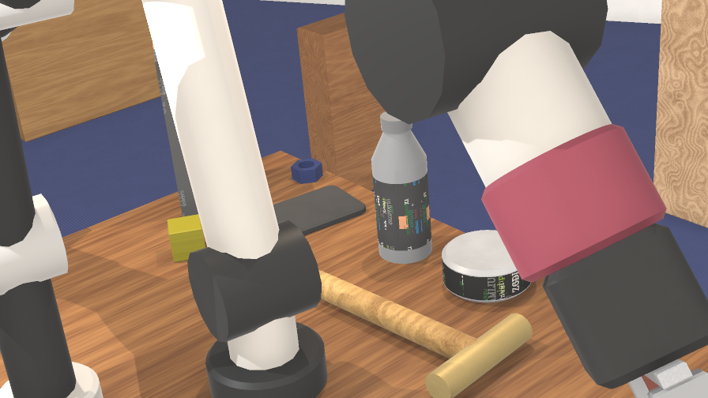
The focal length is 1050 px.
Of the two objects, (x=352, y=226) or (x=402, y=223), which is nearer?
(x=402, y=223)

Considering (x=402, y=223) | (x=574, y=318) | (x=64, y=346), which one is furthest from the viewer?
(x=402, y=223)

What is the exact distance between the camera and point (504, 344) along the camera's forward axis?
2.874ft

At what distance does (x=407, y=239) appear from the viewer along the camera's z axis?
103.7 centimetres

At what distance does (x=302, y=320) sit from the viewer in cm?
97.3

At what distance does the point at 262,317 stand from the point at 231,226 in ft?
0.251

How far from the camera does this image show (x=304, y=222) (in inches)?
44.48

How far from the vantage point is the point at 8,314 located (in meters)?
0.789

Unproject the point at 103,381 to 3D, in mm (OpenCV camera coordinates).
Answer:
(-218, 159, 912)

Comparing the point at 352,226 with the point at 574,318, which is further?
the point at 352,226

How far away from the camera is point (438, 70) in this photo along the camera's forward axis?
406mm

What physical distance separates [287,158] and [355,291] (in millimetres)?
380

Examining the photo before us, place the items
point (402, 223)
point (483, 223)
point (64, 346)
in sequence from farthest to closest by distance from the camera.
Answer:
point (483, 223), point (402, 223), point (64, 346)

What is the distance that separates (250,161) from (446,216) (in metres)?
2.164

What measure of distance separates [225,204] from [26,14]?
269 mm

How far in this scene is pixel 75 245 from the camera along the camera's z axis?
114.6cm

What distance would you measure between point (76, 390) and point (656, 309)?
0.578 meters

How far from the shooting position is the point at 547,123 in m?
0.410

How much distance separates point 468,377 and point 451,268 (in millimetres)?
149

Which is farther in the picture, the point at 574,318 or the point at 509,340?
the point at 509,340

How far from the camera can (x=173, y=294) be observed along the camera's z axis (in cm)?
103.5

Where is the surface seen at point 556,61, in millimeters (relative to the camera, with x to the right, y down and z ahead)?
(81, -55, 418)

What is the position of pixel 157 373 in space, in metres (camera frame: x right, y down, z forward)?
(-0.172, 0.153, 0.916)
